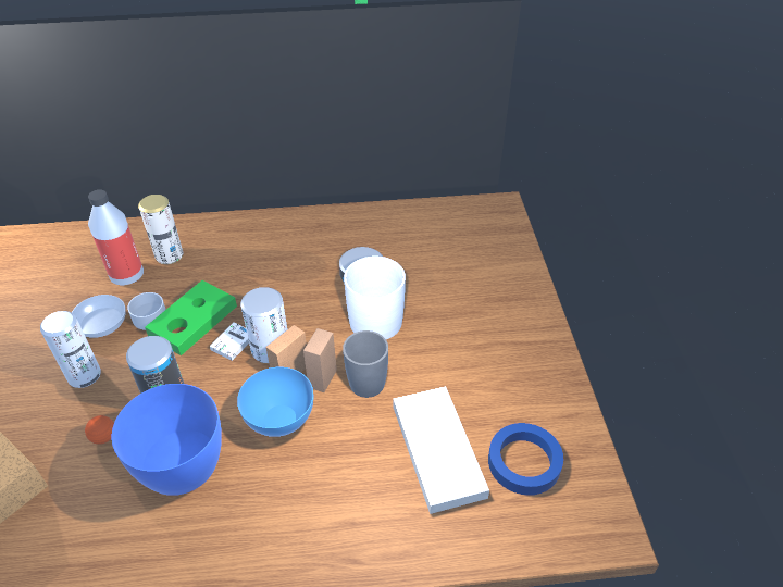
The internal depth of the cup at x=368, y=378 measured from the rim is 3 inches.
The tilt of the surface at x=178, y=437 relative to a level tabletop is 1°.
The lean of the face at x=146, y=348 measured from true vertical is 90°.
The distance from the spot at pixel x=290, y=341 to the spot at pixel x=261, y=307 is 3 inches.
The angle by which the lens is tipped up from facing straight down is 45°.
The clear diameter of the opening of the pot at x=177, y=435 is 6 inches.
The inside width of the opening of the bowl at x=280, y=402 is 4 inches.
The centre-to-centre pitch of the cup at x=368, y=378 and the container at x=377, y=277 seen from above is 5 inches.
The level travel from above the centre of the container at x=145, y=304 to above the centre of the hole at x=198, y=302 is 4 inches.
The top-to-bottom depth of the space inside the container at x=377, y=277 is 4 inches.
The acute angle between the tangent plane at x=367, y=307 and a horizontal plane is 89°.
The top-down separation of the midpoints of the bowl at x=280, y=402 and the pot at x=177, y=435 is 6 inches.
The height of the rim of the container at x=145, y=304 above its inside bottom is 1 inch.
